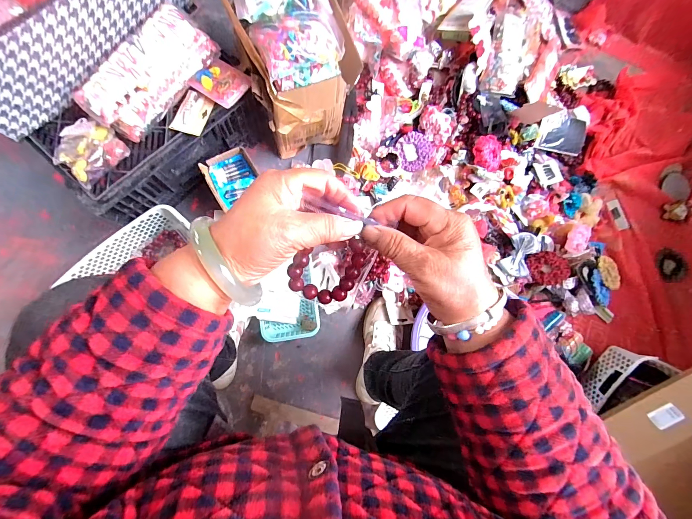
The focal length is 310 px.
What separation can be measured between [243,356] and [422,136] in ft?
2.333

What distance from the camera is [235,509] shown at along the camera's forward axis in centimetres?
17.6

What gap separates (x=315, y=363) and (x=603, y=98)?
44.37 inches

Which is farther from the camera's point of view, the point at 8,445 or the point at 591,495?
the point at 591,495

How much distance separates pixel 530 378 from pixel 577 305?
0.720 m

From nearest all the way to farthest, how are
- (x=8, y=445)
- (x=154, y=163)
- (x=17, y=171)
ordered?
(x=8, y=445) < (x=154, y=163) < (x=17, y=171)

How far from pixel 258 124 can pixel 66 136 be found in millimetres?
368

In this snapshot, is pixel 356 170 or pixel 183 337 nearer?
pixel 183 337

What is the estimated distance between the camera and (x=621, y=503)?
0.216m

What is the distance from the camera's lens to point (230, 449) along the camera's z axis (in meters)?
0.236

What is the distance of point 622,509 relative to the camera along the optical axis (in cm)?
21.5

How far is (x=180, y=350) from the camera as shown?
0.206m

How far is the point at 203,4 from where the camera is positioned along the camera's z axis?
80.3 centimetres

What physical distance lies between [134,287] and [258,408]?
1.879ft

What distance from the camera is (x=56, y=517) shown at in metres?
0.179

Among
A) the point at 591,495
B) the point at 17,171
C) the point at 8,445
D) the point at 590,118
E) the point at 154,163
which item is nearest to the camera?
the point at 8,445

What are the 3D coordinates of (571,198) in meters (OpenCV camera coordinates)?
(0.587, -0.158, 0.800)

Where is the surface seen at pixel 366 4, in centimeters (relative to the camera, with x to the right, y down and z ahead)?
(5.1, -63.9, 77.0)

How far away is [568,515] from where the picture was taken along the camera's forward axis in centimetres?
21.6

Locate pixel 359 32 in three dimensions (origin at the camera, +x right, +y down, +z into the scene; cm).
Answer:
(3.5, -57.3, 77.4)

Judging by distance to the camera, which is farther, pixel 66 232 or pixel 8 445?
pixel 66 232

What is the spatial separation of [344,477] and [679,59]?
1507 millimetres

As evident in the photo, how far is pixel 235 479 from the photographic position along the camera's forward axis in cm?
19.9
